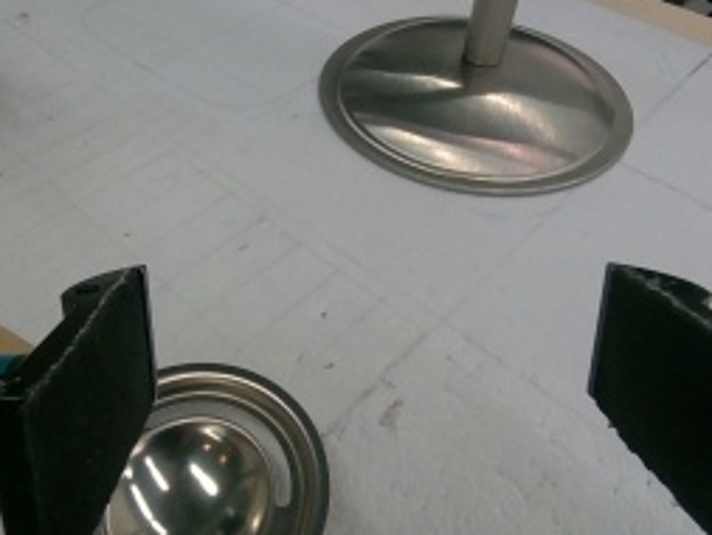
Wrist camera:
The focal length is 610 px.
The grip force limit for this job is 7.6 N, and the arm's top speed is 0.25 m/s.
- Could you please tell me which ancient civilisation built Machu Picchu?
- The Inca
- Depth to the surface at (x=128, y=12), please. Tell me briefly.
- I'd say 339 mm.
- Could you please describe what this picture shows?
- Two dark gripper fingers are held over a marked white surface with a round metal base and post at the top and a shiny, domed round metal object at the lower left.
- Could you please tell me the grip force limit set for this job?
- 7.6 N
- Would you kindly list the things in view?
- Two black gripper fingers, a round metal base with a post, a shiny round metal object, a white surface
